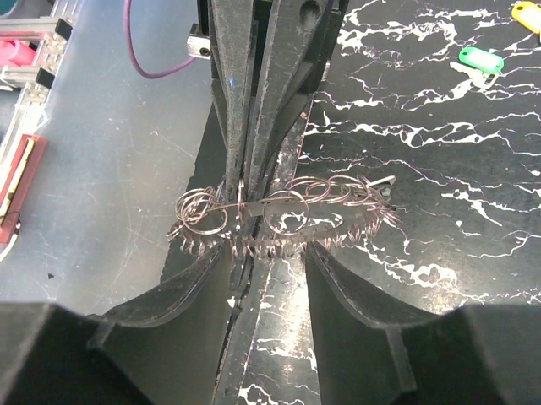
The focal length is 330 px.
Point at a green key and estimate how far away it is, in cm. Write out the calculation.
Location: (472, 56)
Opposite edges: (460, 52), (502, 68)
Apparent size = sqrt((502 - 460)^2 + (68 - 52)^2) = 45 px
Real size ≈ 4.9 cm
Depth = focal length * real size / apparent size = 330 * 4.9 / 45 = 35.9 cm
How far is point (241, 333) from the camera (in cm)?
41.3
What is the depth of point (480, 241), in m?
0.343
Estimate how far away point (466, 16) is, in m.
0.398
